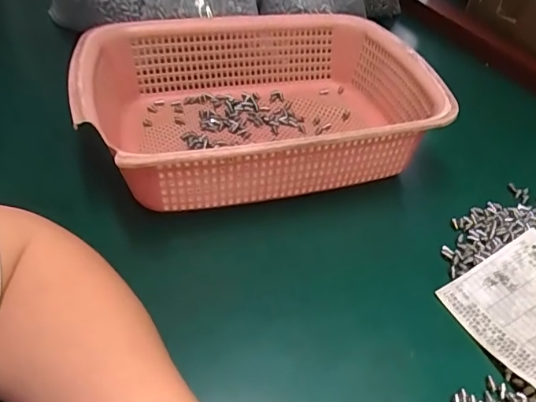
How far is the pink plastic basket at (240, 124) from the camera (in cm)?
42.6
